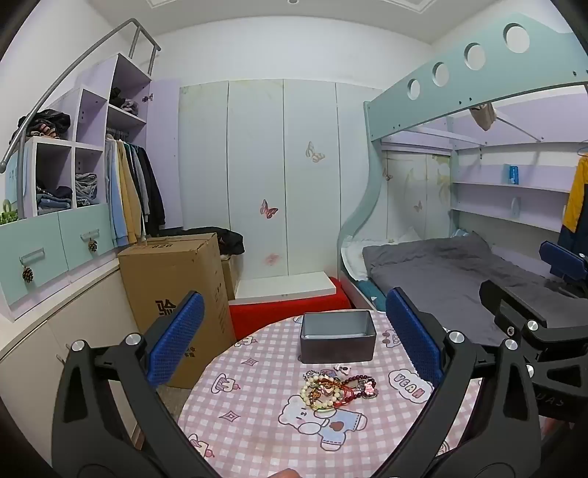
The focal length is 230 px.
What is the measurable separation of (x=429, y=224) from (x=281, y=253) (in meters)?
1.272

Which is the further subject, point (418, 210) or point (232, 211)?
point (418, 210)

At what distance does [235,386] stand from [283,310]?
99.4 cm

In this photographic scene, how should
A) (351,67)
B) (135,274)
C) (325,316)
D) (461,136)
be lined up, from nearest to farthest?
(325,316), (135,274), (461,136), (351,67)

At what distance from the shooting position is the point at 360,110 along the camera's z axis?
150.1 cm

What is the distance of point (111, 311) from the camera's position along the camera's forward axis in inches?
27.18

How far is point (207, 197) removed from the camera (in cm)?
147.3

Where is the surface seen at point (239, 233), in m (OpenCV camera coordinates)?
(-0.356, 0.044, 1.415)

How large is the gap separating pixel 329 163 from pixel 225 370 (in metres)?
1.434

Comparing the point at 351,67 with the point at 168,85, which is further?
the point at 351,67

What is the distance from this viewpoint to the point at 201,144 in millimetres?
1403

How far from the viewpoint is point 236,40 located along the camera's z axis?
1.286 m

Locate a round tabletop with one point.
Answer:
[257,434]

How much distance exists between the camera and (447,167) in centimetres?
165.9

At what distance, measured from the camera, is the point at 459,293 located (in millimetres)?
857

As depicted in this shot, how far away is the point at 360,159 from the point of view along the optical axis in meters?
1.562

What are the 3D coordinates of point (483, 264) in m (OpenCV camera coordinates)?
(1.193, 0.241, 1.063)

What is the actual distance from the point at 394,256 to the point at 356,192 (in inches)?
21.15
